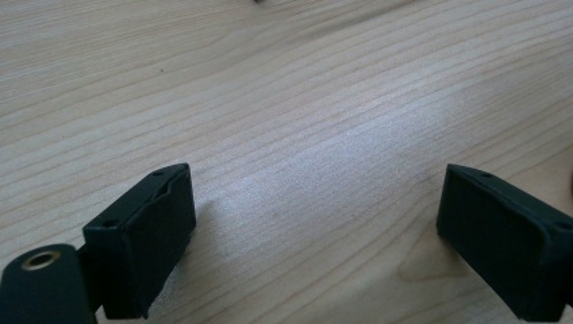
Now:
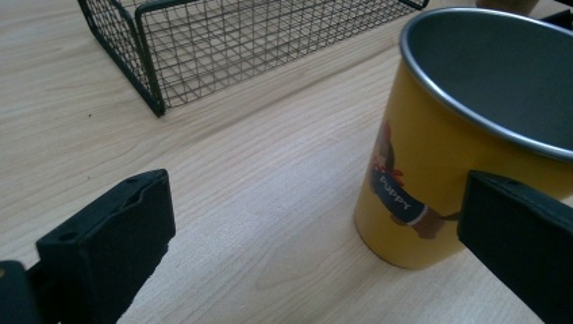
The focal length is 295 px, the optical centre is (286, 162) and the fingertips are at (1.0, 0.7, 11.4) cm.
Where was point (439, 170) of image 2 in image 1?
out of view
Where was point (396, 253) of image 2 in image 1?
out of view
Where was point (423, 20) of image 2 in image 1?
out of view
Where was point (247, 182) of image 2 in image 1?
[385, 107]
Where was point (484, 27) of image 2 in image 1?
out of view
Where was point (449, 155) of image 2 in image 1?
out of view
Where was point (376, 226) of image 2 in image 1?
out of view
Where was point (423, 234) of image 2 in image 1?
out of view
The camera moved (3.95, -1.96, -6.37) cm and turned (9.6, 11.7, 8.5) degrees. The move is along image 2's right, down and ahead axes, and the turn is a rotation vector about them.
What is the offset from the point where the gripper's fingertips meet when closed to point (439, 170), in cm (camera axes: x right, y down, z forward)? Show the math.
Same point in image 1: out of view, so can't triangulate
Depth: about 10.0 cm
Right of the camera = (x - centre x) * depth / focal length = (439 - 286) * 10.0 / 295 = 5.2 cm
Down from the camera = (y - centre y) * depth / focal length = (170 - 162) * 10.0 / 295 = 0.3 cm
From the fingertips = (right, down, depth) - fingertips = (5.2, 0.3, 10.0) - (1.0, 0.7, 11.4) = (4.2, -0.4, -1.4) cm
Between the fingers? maybe
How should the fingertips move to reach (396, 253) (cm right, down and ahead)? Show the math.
Same point in image 1: out of view, so can't triangulate
Depth: about 15.5 cm
Right of the camera = (x - centre x) * depth / focal length = (396 - 286) * 15.5 / 295 = 5.8 cm
Down from the camera = (y - centre y) * depth / focal length = (253 - 162) * 15.5 / 295 = 4.8 cm
From the fingertips = (right, down, depth) - fingertips = (5.8, 4.8, 15.5) - (1.0, 0.7, 11.4) = (4.8, 4.1, 4.1) cm
Between the fingers? no
